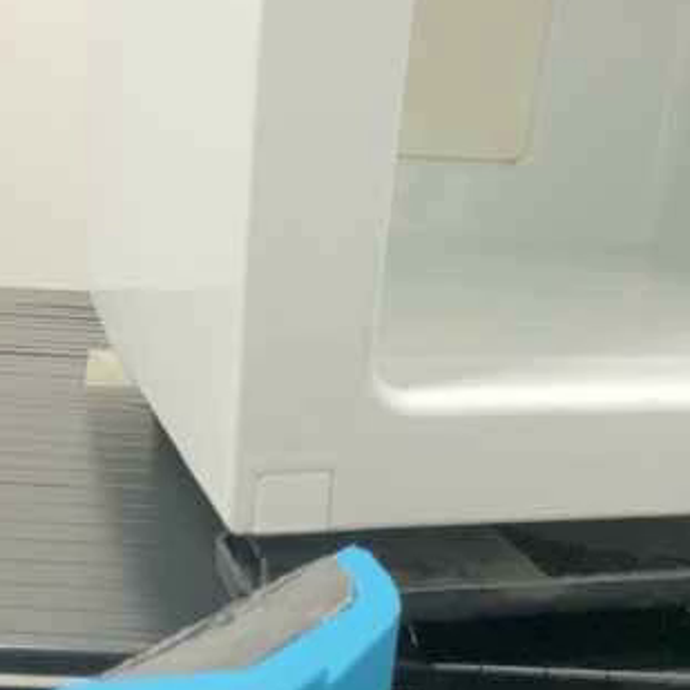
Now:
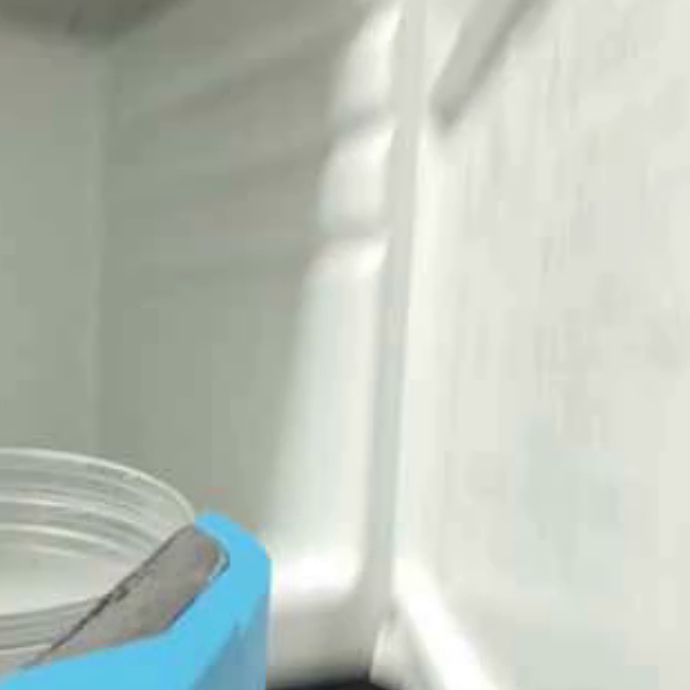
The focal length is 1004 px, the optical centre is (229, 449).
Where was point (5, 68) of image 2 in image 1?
out of view
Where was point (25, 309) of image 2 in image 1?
[627, 9]
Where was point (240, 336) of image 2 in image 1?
out of view
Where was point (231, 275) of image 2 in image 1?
out of view
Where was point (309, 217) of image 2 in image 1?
out of view
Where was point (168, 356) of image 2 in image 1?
out of view
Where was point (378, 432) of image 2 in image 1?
out of view
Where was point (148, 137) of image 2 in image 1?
out of view
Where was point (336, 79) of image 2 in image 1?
out of view
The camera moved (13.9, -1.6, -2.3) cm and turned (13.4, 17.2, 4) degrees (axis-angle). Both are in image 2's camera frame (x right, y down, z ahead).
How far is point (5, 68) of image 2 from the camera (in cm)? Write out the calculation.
Match in image 1: out of view, so can't triangulate
Estimated depth ~ 55.5 cm
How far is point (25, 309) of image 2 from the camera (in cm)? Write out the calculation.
Match in image 1: (627, 9)
Lens distortion: small
Without the rotation = (627, 9) rotated by (-13.4, -17.2, -4) degrees = (271, 273)
Parallax in x = 271 - 25 = 246 px
Pixels from centre = 271 - 229 = 42 px
Depth = (focal length * move right - pixels from centre * move ahead) / parallax = (1004 * 13.9 - 42 * (-2.3)) / 246 = (13955.6 - (-96.6)) / 246 = 14052.2 / 246 = 57.1 cm
